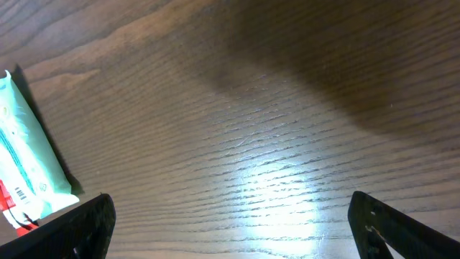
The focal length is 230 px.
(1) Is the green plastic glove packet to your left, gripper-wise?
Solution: Yes.
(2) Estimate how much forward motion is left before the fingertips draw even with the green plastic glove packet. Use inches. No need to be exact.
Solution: 4 inches.
